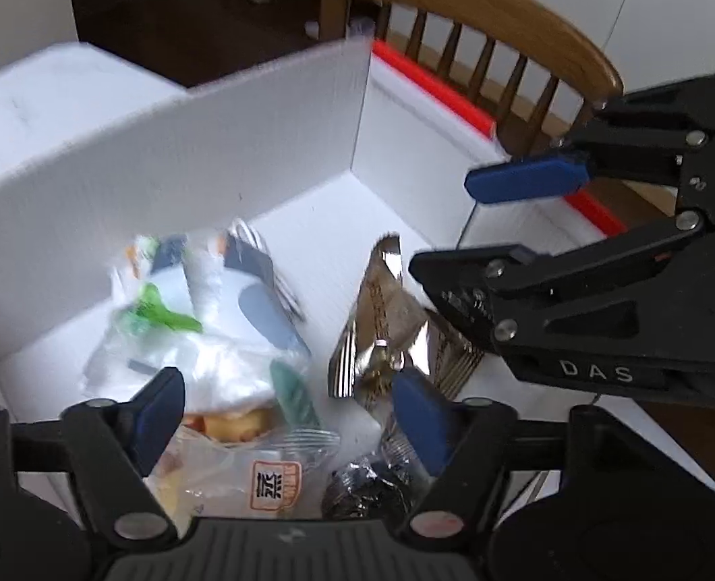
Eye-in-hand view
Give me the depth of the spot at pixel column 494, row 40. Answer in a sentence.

Seen from the camera, the spot at pixel column 494, row 40 lies at a depth of 62.9 cm.

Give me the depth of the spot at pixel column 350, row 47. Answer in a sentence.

Seen from the camera, the spot at pixel column 350, row 47 lies at a depth of 26.1 cm.

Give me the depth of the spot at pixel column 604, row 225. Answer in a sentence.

Seen from the camera, the spot at pixel column 604, row 225 lies at a depth of 22.2 cm.

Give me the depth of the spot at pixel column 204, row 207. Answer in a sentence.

Seen from the camera, the spot at pixel column 204, row 207 lies at a depth of 27.4 cm.

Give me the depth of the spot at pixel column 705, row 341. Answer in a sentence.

Seen from the camera, the spot at pixel column 705, row 341 lies at a depth of 9.1 cm.

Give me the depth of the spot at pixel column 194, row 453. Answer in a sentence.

Seen from the camera, the spot at pixel column 194, row 453 lies at a depth of 16.5 cm.

